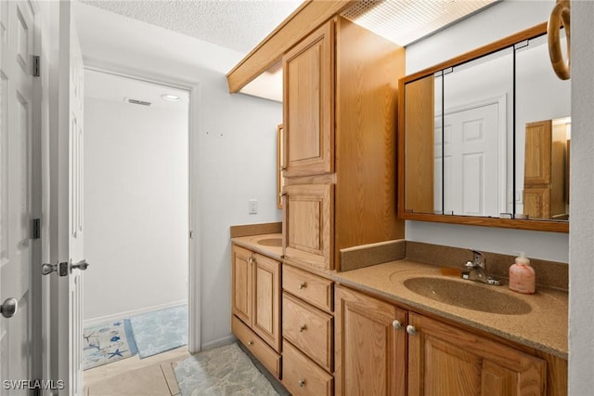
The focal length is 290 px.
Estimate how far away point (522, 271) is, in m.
1.132
